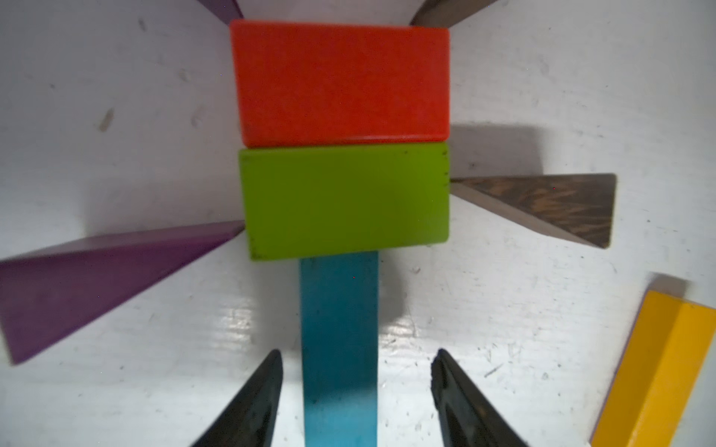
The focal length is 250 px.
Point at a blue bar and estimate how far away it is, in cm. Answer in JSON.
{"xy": [339, 341], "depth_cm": 9.4}
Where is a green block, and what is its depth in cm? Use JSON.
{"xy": [344, 200], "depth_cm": 7.3}
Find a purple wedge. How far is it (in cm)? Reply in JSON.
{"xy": [97, 279], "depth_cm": 6.5}
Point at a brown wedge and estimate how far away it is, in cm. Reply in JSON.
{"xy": [550, 205], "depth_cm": 8.5}
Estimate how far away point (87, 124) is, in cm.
8.4
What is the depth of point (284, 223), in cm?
7.1
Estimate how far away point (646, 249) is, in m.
0.131
